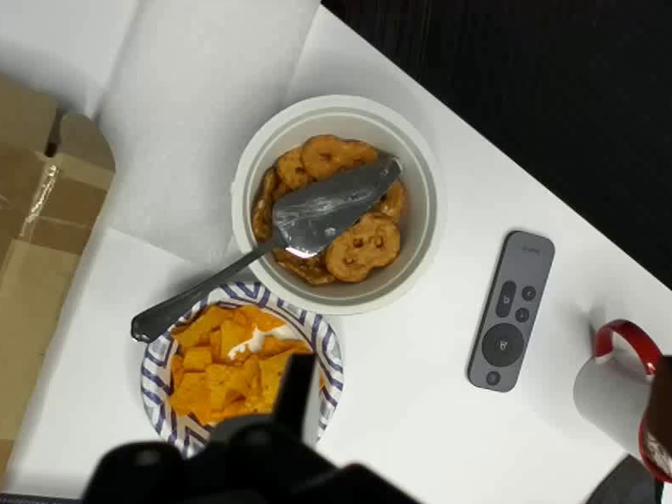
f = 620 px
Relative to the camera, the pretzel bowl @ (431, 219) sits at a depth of 49.4 centimeters.
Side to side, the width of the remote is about 5.0 centimeters.
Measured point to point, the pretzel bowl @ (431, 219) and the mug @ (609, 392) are 21.8 centimeters apart.
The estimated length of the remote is 14.7 centimeters.
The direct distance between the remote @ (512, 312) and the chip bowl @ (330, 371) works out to 17.2 centimeters.
